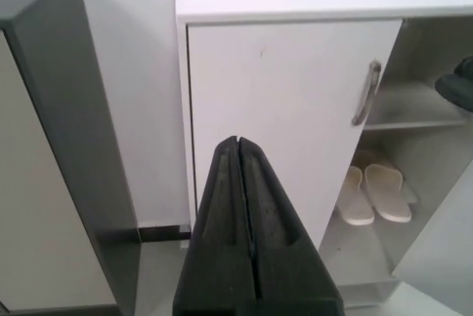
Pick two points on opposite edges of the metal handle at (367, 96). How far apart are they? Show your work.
True size ≈ 8.5 cm
Edges: (358, 124), (378, 62)
Size in pixels = √((378 - 358)² + (124 - 62)²) = 65 px
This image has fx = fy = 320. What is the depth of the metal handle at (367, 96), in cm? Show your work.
Depth = focal length · true size / size in pixels = 320 · 8.5 / 65 = 41.8 cm
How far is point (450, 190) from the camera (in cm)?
56.4
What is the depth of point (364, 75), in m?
0.385
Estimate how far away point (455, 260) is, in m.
0.639
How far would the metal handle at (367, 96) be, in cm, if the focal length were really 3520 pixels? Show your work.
Depth = focal length · true size / size in pixels = 3520 · 8.5 / 65 = 460.3 cm
